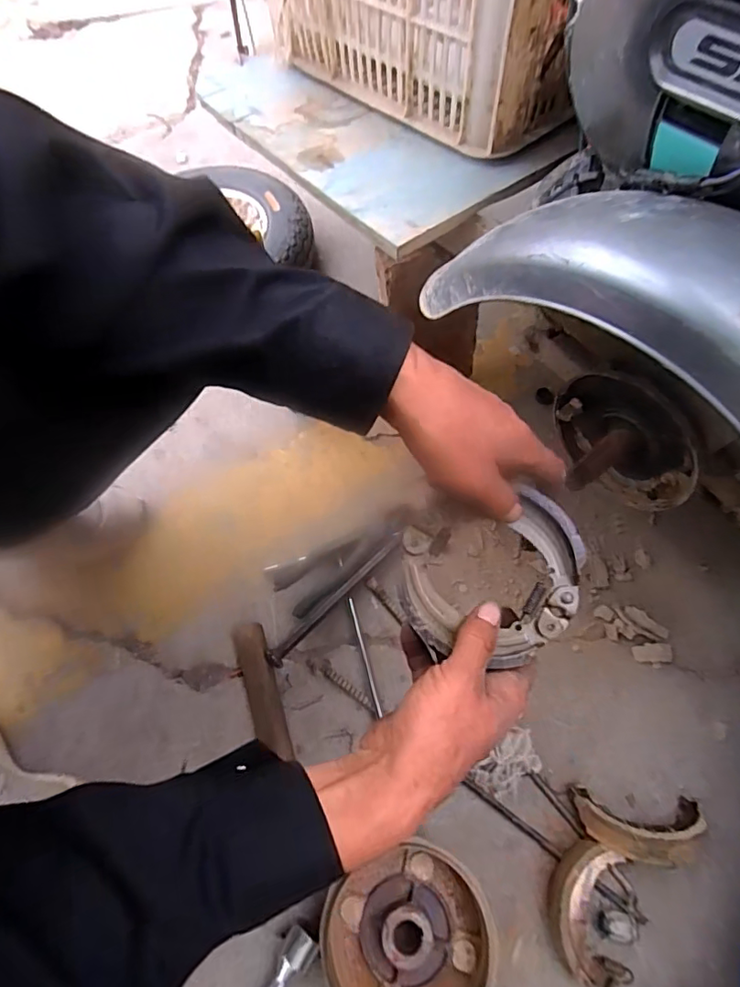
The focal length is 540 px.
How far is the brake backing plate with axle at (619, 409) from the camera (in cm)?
47.7
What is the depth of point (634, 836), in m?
0.467
